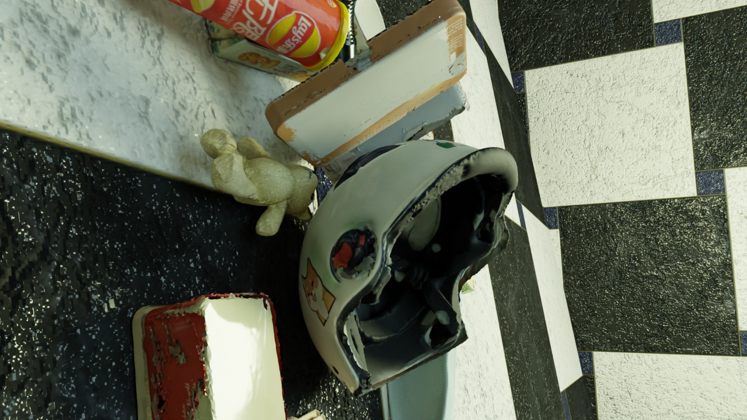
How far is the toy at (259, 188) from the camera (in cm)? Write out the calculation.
Edge pixels: (200, 139), (313, 199)
Actual size: about 11.7 cm
Apparent size = sqrt((313 - 200)^2 + (199 - 139)^2) = 128 px
Focal length: about 540 px
Distance = focal length * actual size / apparent size = 540 * 11.7 / 128 = 49.4 cm
